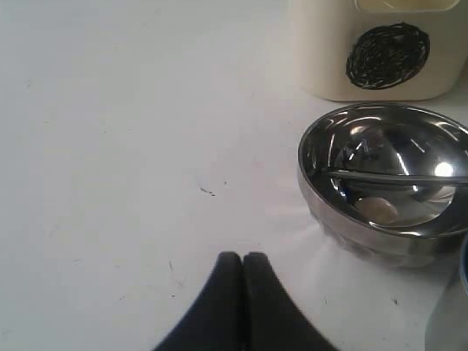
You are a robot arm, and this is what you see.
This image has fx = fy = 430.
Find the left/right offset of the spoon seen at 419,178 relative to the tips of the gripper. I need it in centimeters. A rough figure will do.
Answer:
Right 11 cm
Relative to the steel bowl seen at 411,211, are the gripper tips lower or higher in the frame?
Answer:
Lower
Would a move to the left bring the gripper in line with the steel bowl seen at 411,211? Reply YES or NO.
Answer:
NO
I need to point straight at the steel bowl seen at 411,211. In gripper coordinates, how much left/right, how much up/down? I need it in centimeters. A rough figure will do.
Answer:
Right 10 cm, down 4 cm
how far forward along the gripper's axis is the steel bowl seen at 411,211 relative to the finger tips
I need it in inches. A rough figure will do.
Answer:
5 in
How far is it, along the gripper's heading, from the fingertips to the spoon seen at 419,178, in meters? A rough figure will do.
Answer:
0.14 m
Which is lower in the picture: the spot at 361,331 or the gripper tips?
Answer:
The spot at 361,331
